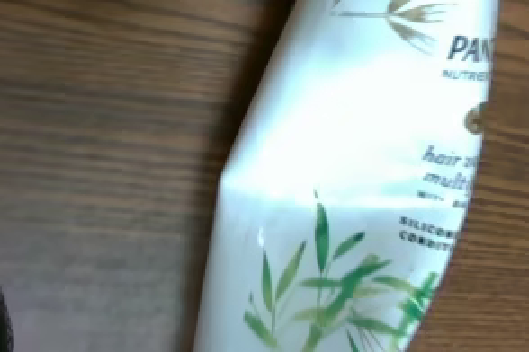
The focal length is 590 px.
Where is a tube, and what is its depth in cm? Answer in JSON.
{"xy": [349, 173], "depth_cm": 13.6}
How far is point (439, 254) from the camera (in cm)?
13.6
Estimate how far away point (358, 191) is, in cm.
13.7
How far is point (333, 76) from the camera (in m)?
0.13
